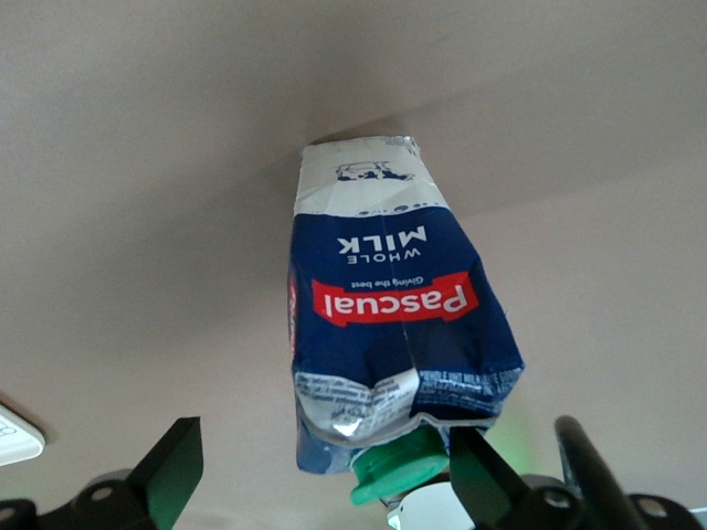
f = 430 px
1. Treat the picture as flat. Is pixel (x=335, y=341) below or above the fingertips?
Pixel (x=335, y=341) appears above the fingertips in the picture.
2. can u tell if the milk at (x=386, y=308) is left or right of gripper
Right, no doubt.
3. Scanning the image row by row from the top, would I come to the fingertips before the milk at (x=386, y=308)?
No.
